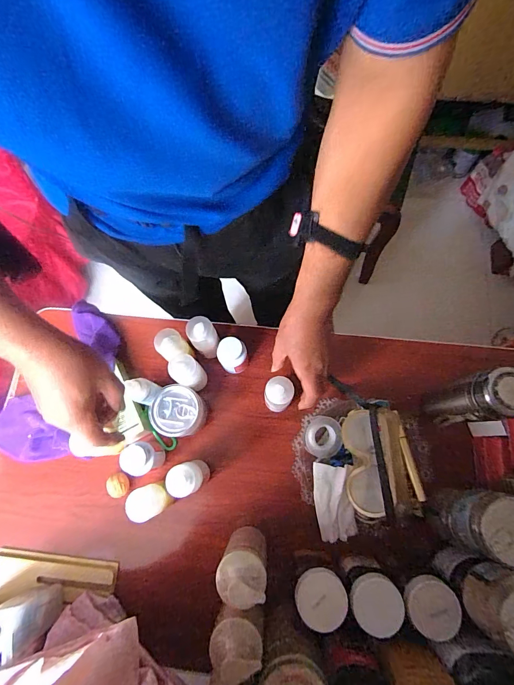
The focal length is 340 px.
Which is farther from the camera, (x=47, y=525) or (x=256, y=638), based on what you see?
(x=47, y=525)

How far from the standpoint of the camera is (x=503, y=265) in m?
1.399

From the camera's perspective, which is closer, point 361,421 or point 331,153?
point 331,153

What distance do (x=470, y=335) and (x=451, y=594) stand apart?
1332 millimetres

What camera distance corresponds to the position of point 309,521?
0.543 metres

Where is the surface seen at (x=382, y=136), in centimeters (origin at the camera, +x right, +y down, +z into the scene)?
(11.1, -18.2, 30.5)

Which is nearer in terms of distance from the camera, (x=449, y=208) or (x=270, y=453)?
(x=270, y=453)

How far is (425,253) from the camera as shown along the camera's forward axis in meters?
1.707

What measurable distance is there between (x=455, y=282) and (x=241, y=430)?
1.438 metres

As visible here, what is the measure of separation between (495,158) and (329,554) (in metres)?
1.605

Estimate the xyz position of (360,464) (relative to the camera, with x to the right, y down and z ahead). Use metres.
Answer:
(0.153, 0.181, 0.509)

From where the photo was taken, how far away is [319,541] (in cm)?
52.5

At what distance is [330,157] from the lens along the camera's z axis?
14.06 inches

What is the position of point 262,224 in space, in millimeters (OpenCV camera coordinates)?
(8, -188, 549)

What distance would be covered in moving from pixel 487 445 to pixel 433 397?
0.124m

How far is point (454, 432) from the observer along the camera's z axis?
620 mm

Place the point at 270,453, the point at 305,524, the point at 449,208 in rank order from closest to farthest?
the point at 305,524 → the point at 270,453 → the point at 449,208

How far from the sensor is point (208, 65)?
0.761ft

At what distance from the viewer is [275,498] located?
573mm

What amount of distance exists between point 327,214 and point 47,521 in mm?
633

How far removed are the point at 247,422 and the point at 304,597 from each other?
0.880 ft

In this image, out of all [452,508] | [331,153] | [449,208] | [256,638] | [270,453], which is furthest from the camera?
[449,208]

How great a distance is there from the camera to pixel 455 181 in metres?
1.588
